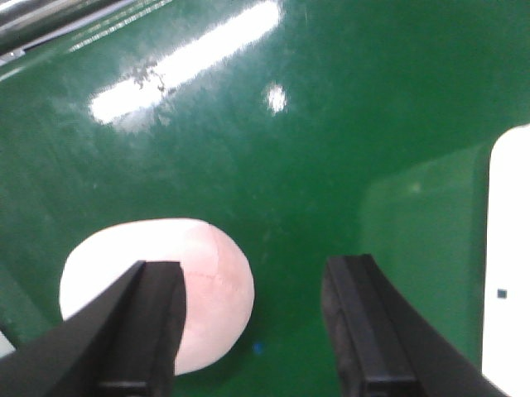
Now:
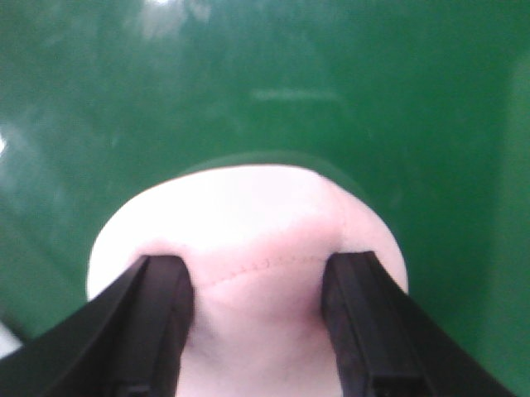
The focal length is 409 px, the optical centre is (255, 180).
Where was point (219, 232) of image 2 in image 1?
[161, 226]
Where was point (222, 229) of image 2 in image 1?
[163, 224]
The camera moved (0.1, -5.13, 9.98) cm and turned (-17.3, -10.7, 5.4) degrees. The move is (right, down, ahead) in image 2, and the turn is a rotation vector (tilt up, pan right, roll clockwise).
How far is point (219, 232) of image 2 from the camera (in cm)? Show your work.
Same point in image 1: (161, 226)
Lens distortion: small
Corrected for the turn = (161, 226) rotated by (17.3, 10.7, -5.4) degrees = (238, 107)
Disparity in y = 107 - 232 = -125 px
Pixels from centre = 107 - 180 = -73 px
Depth = (focal length * move down - pixels from centre * move ahead) / disparity = (409 * (-5.13) - (-73) * 9.98) / (-125) = (-2098.17 - (-728.54)) / (-125) = -1369.63 / (-125) = 11.0 cm
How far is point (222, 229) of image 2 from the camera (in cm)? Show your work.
Same point in image 1: (163, 224)
Lens distortion: small
Corrected for the turn = (163, 224) rotated by (17.3, 10.7, -5.4) degrees = (239, 104)
Disparity in y = 104 - 229 = -125 px
Pixels from centre = 104 - 180 = -76 px
Depth = (focal length * move down - pixels from centre * move ahead) / disparity = (409 * (-5.13) - (-76) * 9.98) / (-125) = (-2098.17 - (-758.48)) / (-125) = -1339.69 / (-125) = 10.7 cm
